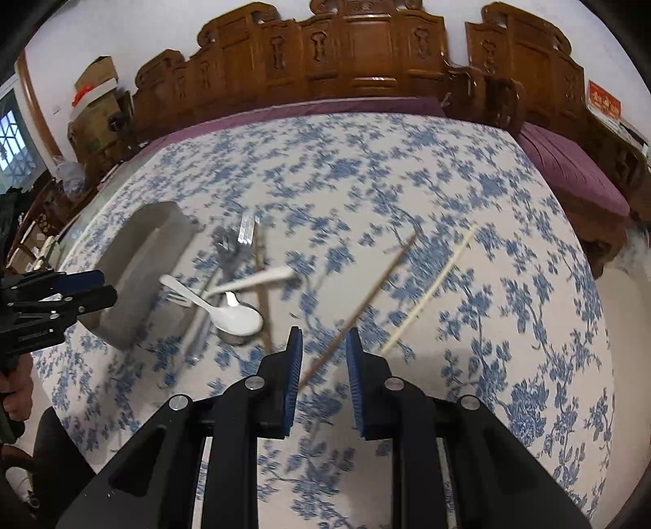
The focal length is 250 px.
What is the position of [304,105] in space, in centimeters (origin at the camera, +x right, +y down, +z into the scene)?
(-8.9, -77.6, 95.9)

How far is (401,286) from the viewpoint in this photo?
225 mm

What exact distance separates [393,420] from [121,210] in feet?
2.264

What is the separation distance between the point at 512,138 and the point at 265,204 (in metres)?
0.563

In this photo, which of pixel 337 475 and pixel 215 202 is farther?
pixel 215 202

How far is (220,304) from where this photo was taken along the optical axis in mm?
246

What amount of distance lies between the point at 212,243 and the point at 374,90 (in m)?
1.081

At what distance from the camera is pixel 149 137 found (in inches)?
53.60

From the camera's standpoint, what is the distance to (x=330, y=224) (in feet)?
0.949

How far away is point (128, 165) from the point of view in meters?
0.730

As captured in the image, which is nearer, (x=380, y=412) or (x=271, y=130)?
(x=380, y=412)

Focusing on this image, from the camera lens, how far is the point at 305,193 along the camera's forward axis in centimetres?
33.4

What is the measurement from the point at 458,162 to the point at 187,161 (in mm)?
606

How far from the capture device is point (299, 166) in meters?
0.383

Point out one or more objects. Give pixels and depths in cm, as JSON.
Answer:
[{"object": "pale chopstick", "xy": [431, 289], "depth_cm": 21.8}, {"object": "tray", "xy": [138, 269], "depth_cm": 23.6}, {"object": "brown chopstick", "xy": [368, 298], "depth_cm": 22.4}, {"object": "blue-flowered cloth", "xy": [468, 195], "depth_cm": 28.7}]

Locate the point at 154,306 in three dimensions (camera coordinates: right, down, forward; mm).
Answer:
(-210, 40, 259)

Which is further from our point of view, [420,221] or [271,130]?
[271,130]

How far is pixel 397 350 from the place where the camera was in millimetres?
191
